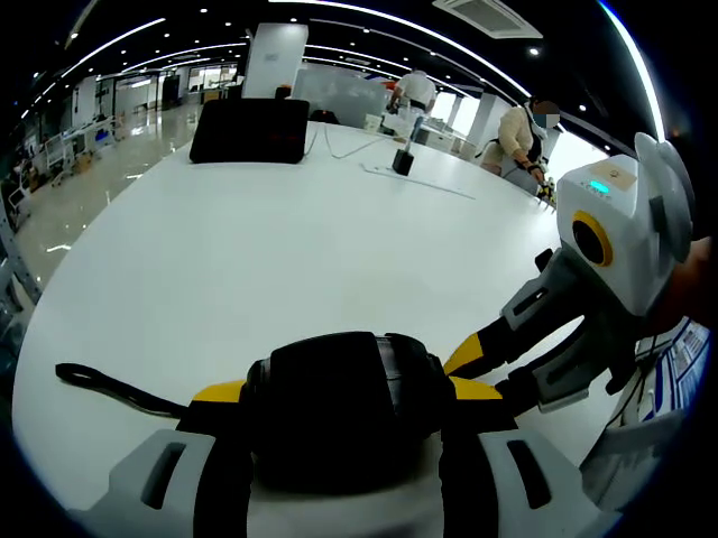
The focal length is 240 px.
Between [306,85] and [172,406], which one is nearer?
[172,406]

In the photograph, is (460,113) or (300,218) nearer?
(300,218)

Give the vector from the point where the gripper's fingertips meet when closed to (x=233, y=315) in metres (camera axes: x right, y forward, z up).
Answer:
(-0.098, 0.053, 0.024)

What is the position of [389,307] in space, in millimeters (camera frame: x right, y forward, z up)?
(34, 215, -32)

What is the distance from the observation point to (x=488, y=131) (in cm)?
448.6

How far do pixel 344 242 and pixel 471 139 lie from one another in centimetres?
646.7

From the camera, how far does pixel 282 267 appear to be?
0.721 ft

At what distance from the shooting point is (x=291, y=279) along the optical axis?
21.1 cm

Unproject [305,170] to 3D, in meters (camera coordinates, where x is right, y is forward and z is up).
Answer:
(-0.088, 0.406, 0.188)

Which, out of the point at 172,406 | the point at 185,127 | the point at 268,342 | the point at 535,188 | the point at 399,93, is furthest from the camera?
the point at 185,127

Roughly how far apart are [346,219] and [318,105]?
975mm

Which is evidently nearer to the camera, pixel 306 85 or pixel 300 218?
pixel 300 218

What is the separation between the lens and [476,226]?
41.6cm

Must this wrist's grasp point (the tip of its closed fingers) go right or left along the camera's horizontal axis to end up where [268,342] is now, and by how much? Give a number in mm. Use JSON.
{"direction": "left", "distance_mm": 66}

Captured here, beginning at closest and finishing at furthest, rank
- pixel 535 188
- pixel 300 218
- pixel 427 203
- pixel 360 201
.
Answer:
pixel 300 218, pixel 360 201, pixel 427 203, pixel 535 188

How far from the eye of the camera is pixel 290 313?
0.609 ft

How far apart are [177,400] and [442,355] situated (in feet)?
0.69

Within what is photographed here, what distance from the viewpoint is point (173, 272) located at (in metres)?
0.18

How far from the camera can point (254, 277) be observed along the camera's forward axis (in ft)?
0.66

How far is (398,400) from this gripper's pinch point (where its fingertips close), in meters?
0.05

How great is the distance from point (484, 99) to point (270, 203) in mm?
6802

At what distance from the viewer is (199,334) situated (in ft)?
0.48

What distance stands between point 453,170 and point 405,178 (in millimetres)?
402

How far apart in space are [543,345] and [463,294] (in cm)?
13.8

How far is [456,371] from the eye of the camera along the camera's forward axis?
0.470ft

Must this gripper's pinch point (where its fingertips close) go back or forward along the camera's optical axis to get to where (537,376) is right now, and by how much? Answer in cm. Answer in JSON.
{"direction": "back", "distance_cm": 2.0}

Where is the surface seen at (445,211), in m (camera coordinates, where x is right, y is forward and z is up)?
(0.180, 0.426, 0.119)
